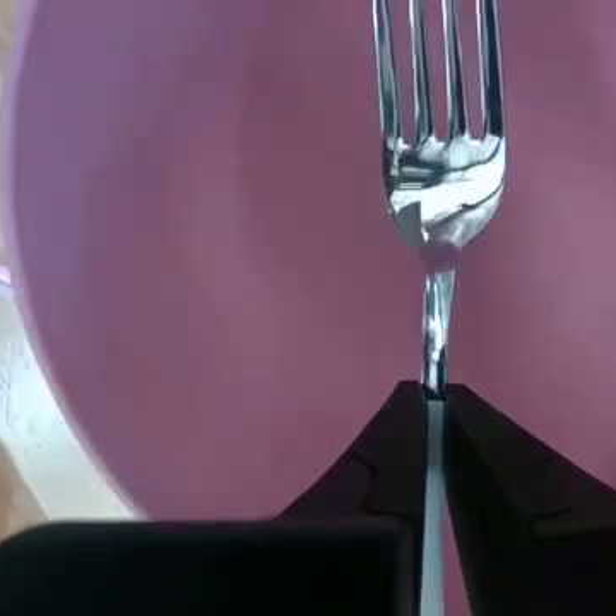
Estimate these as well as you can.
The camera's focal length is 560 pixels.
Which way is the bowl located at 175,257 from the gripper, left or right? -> Left
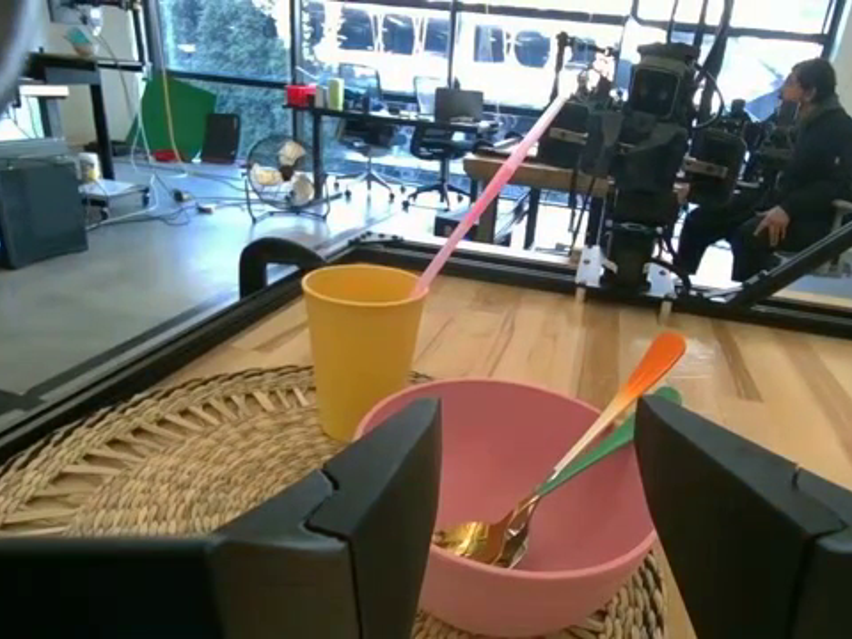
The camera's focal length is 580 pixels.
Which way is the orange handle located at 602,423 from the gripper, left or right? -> Right
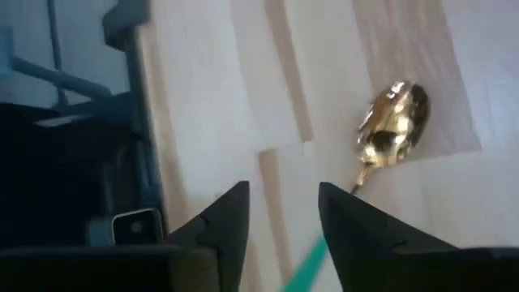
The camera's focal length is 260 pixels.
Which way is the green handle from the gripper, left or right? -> Right
